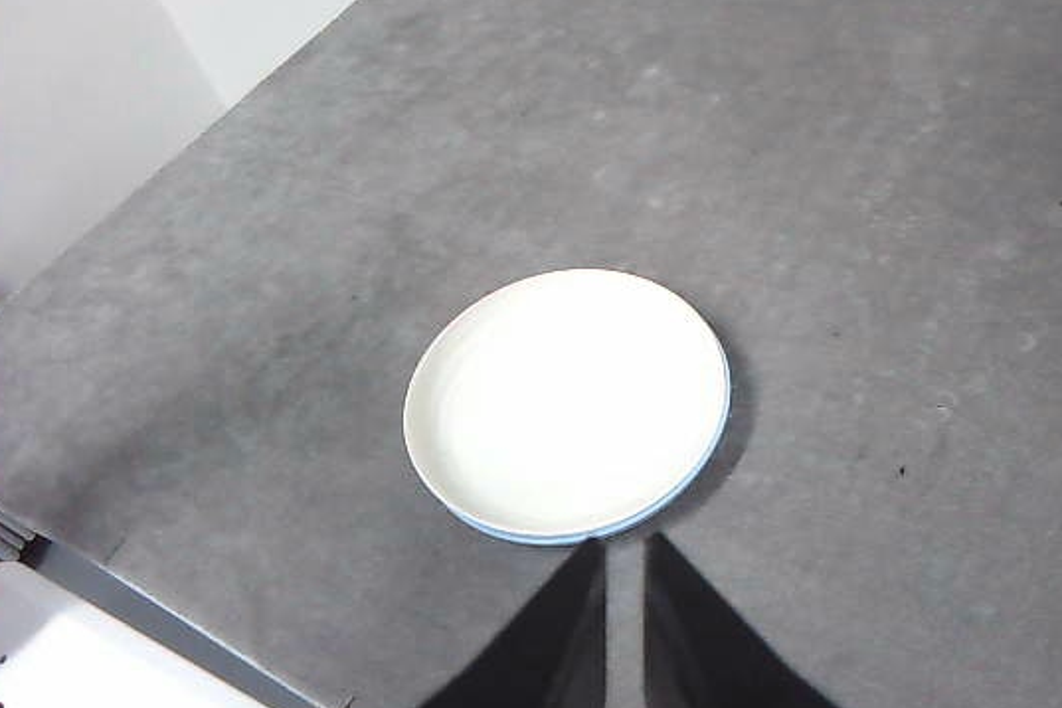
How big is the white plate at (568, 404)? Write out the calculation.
Real size ~ 19.9 cm
Opposite edges: (456, 516), (674, 298)
Size in the image = sqrt((674 - 456)**2 + (516 - 298)**2) = 308 px
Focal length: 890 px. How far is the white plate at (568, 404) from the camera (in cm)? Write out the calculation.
Distance from the camera = focal length * real size / size in the image = 890 * 19.9 / 308 = 57.5 cm
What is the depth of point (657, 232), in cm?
67.2
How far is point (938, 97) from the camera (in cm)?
69.5
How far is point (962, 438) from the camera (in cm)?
50.5
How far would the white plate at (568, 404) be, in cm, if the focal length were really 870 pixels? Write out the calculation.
Distance from the camera = focal length * real size / size in the image = 870 * 19.9 / 308 = 56.2 cm
